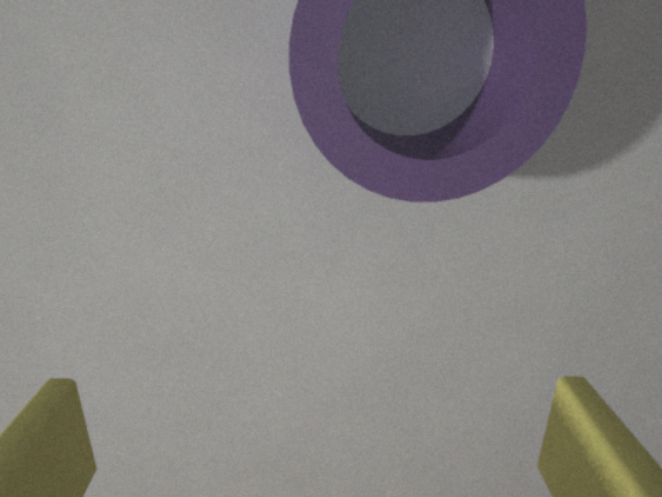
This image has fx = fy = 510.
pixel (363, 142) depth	8.0 in.
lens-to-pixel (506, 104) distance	8.3 in.
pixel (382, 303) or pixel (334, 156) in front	Pixel (334, 156).
